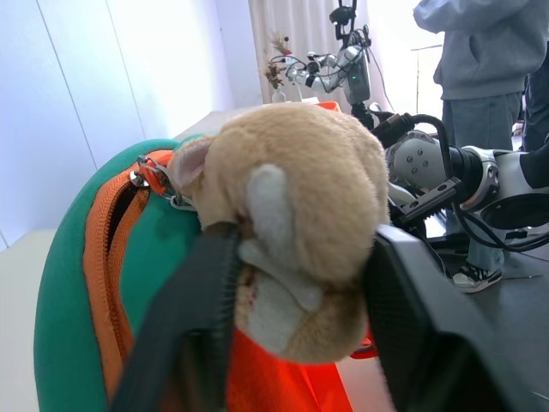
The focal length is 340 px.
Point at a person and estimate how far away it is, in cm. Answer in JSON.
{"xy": [480, 52], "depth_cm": 100.5}
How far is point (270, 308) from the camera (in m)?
0.091
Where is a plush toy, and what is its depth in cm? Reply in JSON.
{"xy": [300, 188], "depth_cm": 8.0}
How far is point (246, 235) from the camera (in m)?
0.087
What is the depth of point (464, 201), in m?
0.341
